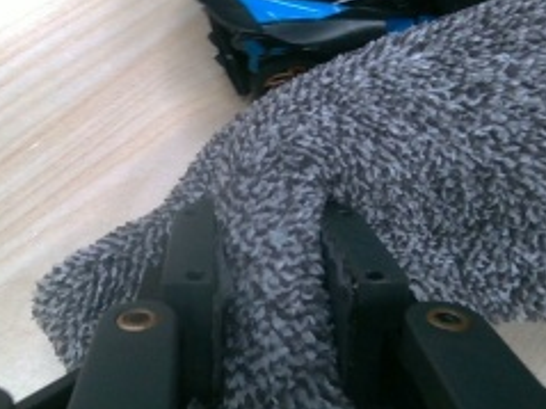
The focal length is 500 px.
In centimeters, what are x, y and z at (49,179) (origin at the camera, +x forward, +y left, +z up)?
(13.3, 6.3, 0.7)

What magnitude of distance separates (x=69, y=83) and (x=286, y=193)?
0.313ft

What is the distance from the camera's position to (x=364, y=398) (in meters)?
0.073

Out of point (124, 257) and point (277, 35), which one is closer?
point (124, 257)

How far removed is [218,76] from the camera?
155 millimetres

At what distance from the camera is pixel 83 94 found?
0.474 ft

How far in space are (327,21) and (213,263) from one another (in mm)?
84

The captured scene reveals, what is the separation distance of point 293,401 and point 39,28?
0.457ft

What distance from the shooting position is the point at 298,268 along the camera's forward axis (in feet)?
0.261

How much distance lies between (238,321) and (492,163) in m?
0.049

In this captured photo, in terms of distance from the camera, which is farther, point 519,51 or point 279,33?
point 279,33

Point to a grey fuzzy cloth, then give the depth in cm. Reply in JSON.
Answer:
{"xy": [467, 177], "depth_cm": 8.7}

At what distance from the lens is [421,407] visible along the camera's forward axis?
6.5cm

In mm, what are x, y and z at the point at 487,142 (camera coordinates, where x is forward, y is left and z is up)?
(86, -35, 10)

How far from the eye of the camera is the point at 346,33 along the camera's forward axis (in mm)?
134

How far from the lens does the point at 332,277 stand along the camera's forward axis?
0.256ft

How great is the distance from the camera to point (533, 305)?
8.9 cm

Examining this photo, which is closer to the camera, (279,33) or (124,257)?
(124,257)
